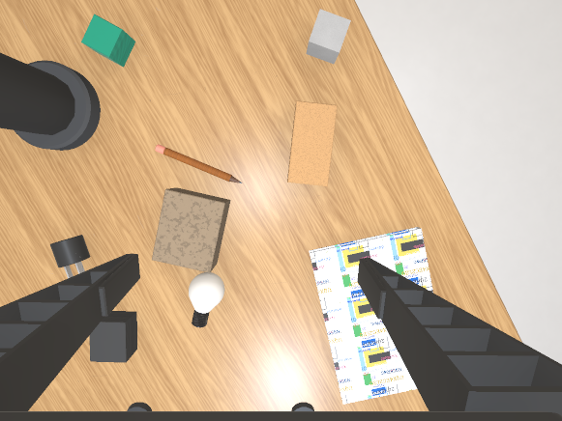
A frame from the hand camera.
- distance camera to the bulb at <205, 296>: 32.0 centimetres
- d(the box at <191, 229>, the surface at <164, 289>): 9.4 centimetres
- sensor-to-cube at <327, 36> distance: 29.6 centimetres
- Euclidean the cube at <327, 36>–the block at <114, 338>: 38.2 centimetres
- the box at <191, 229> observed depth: 31.4 centimetres
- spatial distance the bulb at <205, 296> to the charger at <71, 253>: 14.9 centimetres
